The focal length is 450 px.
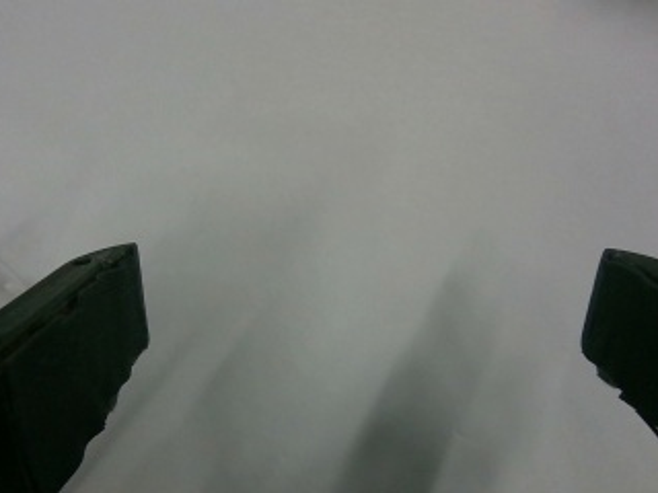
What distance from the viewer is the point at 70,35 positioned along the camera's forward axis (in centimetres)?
16.8

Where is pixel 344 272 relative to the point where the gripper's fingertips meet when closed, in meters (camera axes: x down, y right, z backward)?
(0.001, -0.003, -0.027)

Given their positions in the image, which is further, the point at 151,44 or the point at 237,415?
the point at 151,44

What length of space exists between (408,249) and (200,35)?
120 millimetres

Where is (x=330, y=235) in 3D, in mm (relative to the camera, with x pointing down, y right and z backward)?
(-4, 0, -146)

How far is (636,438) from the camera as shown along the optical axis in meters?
0.132

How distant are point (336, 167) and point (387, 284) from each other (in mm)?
47

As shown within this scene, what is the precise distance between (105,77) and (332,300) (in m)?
0.117

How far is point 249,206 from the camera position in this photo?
14.6 cm

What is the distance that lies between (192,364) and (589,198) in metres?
0.155

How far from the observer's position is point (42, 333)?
0.062 m

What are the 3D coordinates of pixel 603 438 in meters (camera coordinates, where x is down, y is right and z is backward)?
(0.056, 0.080, -0.130)

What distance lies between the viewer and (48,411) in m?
0.062

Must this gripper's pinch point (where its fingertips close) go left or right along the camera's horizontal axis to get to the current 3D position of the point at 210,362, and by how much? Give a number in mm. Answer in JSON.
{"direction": "left", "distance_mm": 40}

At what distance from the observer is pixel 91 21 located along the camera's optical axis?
17.3 cm

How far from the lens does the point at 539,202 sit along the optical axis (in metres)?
0.167

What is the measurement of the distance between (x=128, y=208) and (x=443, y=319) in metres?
0.104

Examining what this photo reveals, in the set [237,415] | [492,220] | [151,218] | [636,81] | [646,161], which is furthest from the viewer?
[636,81]

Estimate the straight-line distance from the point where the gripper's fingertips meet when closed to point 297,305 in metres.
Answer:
0.028

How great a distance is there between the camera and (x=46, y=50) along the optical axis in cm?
16.3

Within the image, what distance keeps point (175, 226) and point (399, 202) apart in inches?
2.96

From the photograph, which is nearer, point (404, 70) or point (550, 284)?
point (550, 284)

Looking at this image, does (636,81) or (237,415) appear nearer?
(237,415)

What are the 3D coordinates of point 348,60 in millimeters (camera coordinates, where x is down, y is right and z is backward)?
(-78, 8, -186)

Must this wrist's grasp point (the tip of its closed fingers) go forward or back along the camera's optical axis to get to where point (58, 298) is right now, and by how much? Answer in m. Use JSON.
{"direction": "back", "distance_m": 0.046}

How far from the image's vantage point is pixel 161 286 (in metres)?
0.129

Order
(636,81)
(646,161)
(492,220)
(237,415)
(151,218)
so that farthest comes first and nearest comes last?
(636,81)
(646,161)
(492,220)
(151,218)
(237,415)
